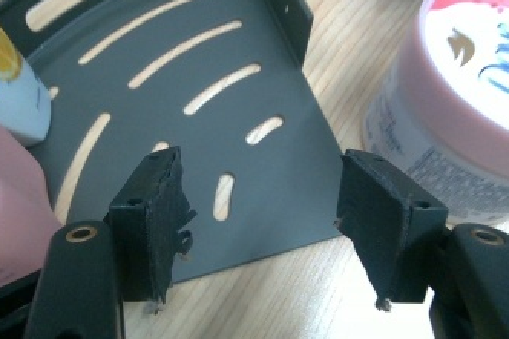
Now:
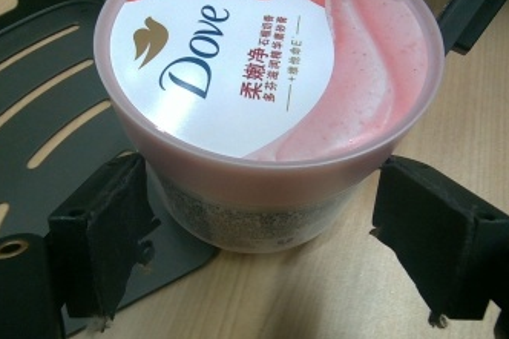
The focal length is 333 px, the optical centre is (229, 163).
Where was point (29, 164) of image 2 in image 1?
[186, 110]
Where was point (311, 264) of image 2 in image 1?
hidden
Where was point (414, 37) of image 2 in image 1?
out of view
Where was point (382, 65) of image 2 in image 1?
out of view
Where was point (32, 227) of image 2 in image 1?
[191, 168]
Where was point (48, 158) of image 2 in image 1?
[202, 108]
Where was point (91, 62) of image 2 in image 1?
[239, 23]
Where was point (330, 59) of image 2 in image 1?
out of view
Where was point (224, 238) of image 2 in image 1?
hidden
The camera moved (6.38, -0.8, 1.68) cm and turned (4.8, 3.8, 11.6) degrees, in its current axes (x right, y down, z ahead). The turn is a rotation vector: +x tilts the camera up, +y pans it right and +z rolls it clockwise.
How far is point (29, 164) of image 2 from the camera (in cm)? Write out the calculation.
Same point in image 1: (186, 110)
Lens distortion: small
Corrected for the turn = (186, 110) rotated by (-4.8, -3.8, -11.6) degrees = (157, 150)
Parallax in x = 157 - 29 = 128 px
Pixels from centre = 157 - 229 = -72 px
Depth = (focal length × move right - pixels from centre × move ahead) / parallax = (333 × 6.38 - (-72) × 1.68) / 128 = (2124.54 - (-120.96)) / 128 = 2245.5 / 128 = 17.5 cm
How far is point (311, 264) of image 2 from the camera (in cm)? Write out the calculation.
Same point in image 1: hidden, so can't triangulate
Estimated depth ≈ 14.0 cm
